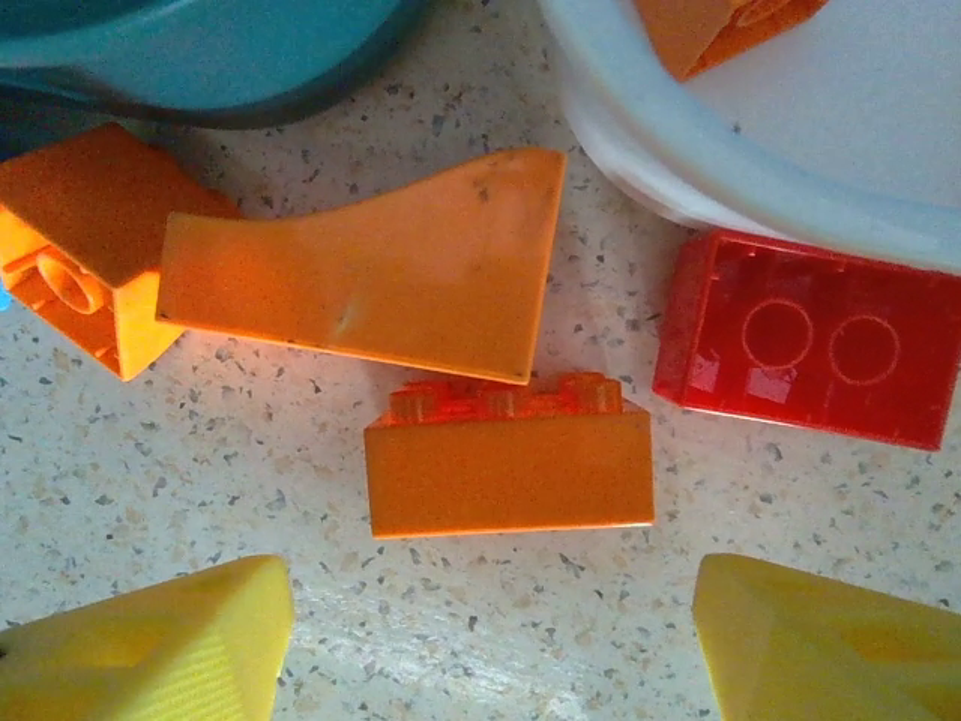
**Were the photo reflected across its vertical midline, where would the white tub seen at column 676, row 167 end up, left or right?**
left

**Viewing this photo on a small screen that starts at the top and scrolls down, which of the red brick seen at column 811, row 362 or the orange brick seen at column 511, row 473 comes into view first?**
the red brick

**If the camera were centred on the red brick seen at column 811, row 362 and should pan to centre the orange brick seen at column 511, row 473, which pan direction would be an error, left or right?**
right

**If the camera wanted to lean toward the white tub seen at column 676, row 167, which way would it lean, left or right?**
right

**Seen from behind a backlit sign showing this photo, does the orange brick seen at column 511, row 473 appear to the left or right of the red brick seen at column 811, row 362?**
right

